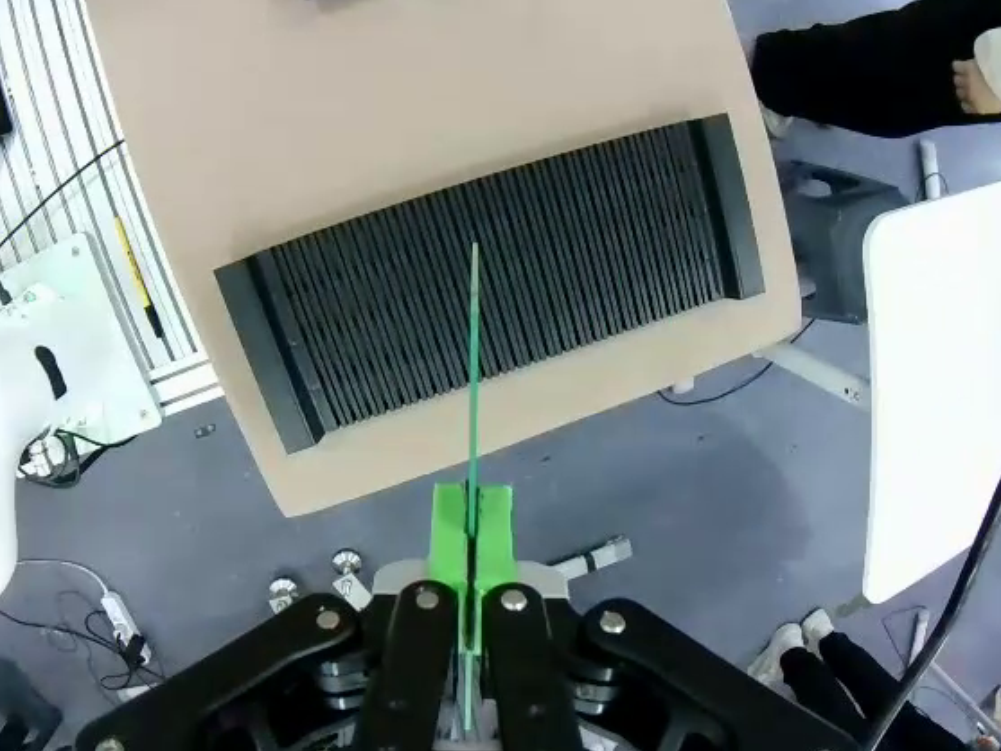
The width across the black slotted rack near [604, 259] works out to 7 inches.
